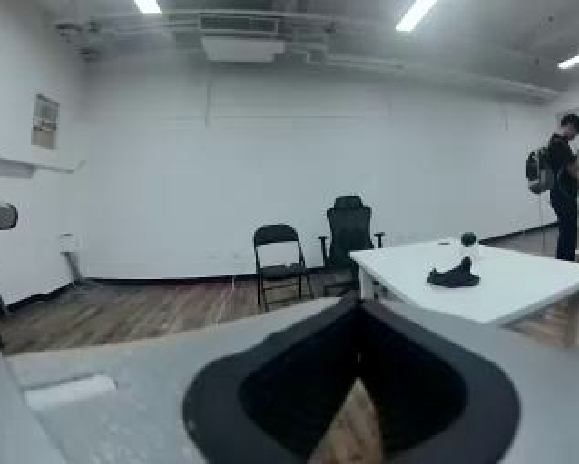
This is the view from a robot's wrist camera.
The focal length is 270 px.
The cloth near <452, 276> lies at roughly 0.69 m from the camera.
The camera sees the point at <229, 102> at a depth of 3.18 m.
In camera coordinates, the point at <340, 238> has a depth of 2.87 m.
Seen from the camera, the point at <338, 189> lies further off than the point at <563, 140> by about 1.98 m.
